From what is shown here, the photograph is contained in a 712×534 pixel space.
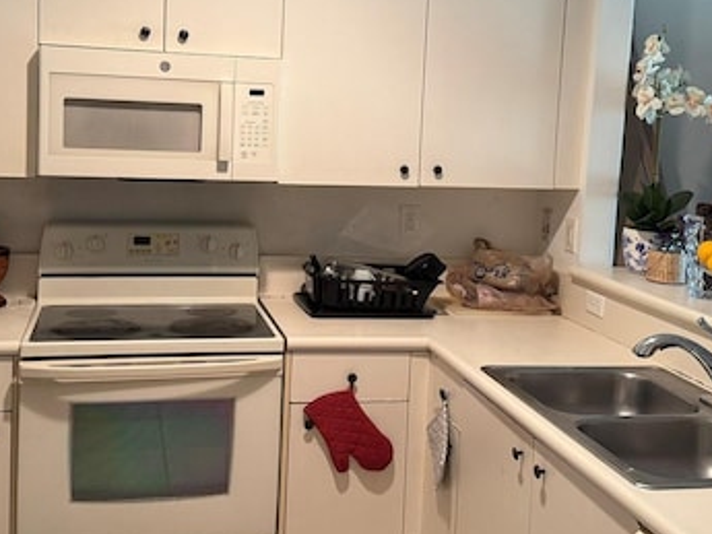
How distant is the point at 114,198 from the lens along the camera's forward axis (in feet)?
9.66

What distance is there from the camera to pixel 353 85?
9.12ft

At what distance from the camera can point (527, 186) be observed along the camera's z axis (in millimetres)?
2996

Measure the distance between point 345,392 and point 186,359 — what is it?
48 cm

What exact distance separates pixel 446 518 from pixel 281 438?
0.51m

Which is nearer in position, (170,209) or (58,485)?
(58,485)

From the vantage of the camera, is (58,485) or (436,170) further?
(436,170)

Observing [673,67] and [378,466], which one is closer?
[378,466]

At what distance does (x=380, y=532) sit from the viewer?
2726 mm

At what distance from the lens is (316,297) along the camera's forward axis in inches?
113

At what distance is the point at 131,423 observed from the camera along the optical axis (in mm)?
2456

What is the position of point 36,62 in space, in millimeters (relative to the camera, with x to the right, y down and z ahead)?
(-944, -601, 2517)

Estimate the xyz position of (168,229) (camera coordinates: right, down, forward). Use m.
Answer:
(-0.62, -0.12, 2.88)

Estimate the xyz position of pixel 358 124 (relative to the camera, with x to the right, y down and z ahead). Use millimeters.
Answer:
(6, -457, 2806)

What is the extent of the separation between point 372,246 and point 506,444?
3.85 feet

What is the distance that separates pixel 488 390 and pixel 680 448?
1.48 ft

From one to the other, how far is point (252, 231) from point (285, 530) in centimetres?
95

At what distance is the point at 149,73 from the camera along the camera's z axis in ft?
8.28

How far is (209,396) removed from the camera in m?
2.50

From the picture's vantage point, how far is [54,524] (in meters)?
2.45

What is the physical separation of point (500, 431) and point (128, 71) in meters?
1.43
